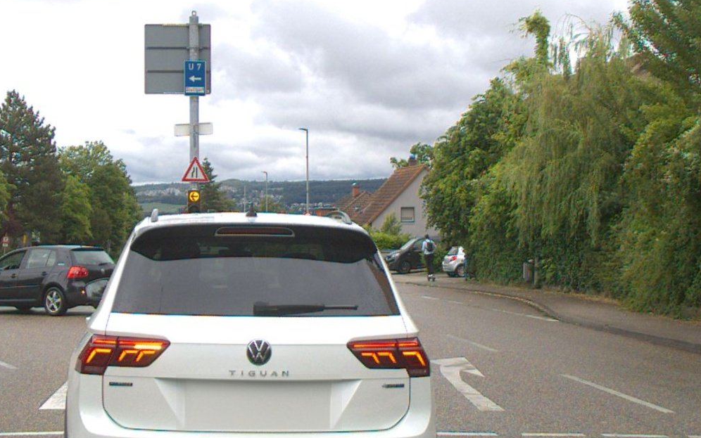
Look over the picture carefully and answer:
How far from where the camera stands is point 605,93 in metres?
30.8

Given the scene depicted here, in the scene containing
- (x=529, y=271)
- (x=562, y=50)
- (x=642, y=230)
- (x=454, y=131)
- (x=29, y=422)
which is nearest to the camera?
(x=29, y=422)

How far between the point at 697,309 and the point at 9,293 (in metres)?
14.6

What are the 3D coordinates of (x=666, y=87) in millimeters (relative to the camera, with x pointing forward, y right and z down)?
(22529, 6037, -2407)

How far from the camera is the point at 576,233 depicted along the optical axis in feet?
117

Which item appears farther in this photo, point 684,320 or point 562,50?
point 562,50

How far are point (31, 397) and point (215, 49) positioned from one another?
77.4ft

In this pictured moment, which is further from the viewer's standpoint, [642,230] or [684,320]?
[642,230]

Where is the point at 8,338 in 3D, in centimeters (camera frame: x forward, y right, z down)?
(1808, -557, 186)

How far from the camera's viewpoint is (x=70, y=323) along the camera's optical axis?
21.5 meters

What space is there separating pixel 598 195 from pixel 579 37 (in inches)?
223

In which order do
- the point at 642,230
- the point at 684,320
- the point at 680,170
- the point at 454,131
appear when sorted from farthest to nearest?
the point at 454,131 → the point at 642,230 → the point at 684,320 → the point at 680,170

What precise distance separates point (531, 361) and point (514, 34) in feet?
87.2

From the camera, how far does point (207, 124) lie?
34104mm

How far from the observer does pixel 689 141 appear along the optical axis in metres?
20.5

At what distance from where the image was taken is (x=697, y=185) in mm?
20426

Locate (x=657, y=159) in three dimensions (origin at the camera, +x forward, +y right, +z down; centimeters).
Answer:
(2329, 607, -111)

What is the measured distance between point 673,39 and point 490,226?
1886 centimetres

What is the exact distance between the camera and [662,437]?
369 inches

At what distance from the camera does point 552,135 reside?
107 feet

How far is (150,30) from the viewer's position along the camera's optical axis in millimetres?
33848

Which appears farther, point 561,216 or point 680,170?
point 561,216

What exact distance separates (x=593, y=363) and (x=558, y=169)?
57.2 feet
